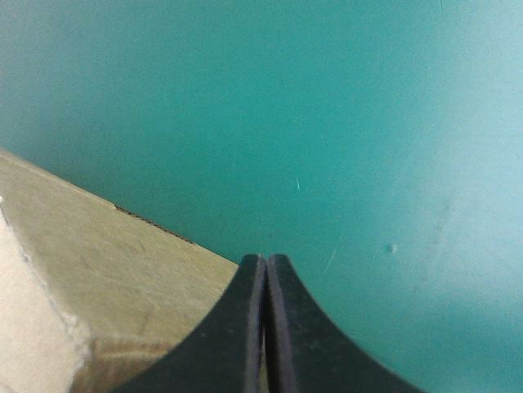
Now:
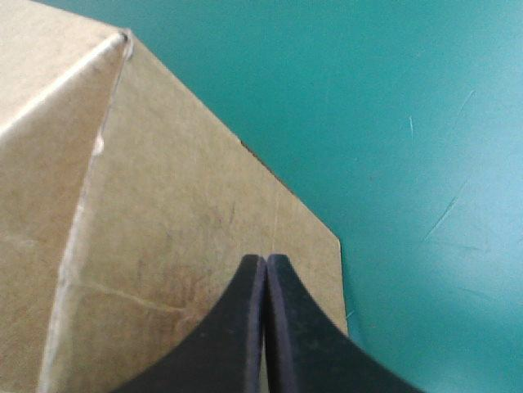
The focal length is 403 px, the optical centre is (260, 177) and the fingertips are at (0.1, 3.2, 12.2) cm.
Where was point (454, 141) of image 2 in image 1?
[334, 200]
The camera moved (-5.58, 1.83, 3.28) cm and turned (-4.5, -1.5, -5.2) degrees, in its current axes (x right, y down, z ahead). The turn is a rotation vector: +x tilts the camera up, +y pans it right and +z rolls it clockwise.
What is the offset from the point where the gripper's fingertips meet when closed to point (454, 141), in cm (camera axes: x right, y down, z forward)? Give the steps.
Match in image 1: (334, 200)
Lens distortion: small
With the camera's turn undone = (334, 200) rotated by (4.5, 1.5, 5.2) degrees = (344, 176)
Disparity in x = 344 - 454 = -110 px
Pixels from centre = 344 - 260 = 84 px
Depth = (focal length × move right - pixels from centre × move ahead) / disparity = (403 × (-5.58) - 84 × 3.28) / (-110) = (-2248.74 - 275.52) / (-110) = -2524.26 / (-110) = 22.9 cm
Right of the camera = (x - centre x) × depth / focal length = (454 - 260) × 22.9 / 403 = 11.0 cm
Down from the camera = (y - centre y) × depth / focal length = (141 - 177) × 22.9 / 403 = -2.0 cm
From the fingertips = (right, down, depth) - fingertips = (11.0, -2.0, 22.9) - (0.1, 3.2, 12.2) = (10.9, -5.2, 10.7) cm
Between the fingers? no
